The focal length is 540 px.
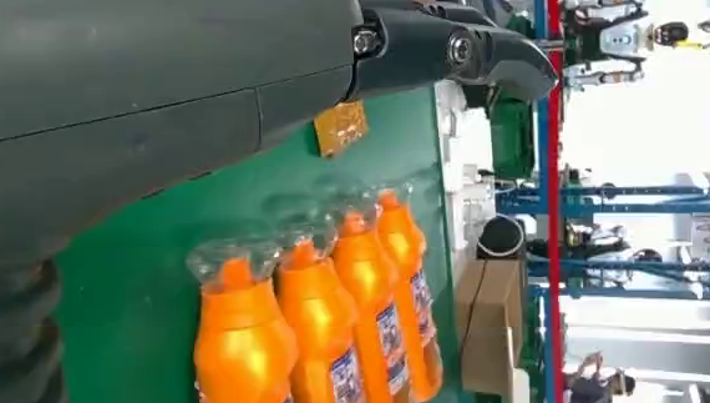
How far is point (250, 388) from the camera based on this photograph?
1.192 ft

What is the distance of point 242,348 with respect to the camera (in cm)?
36.6

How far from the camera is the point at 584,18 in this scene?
365.4cm

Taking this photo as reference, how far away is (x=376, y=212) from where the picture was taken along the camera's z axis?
57.6 cm
